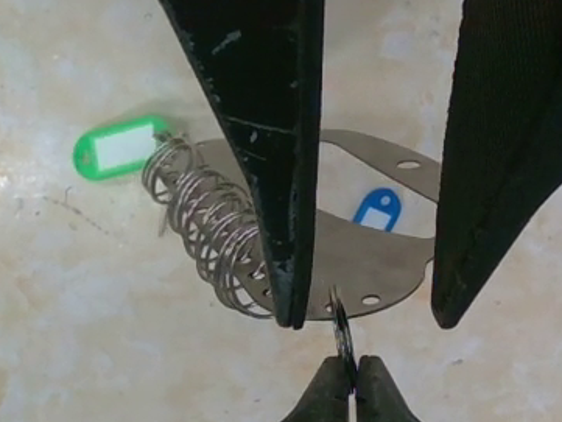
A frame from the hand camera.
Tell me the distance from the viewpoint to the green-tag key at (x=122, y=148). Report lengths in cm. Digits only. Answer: 30.9
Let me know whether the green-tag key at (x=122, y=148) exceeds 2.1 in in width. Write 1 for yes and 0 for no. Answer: 0
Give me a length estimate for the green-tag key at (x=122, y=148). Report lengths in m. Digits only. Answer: 0.038
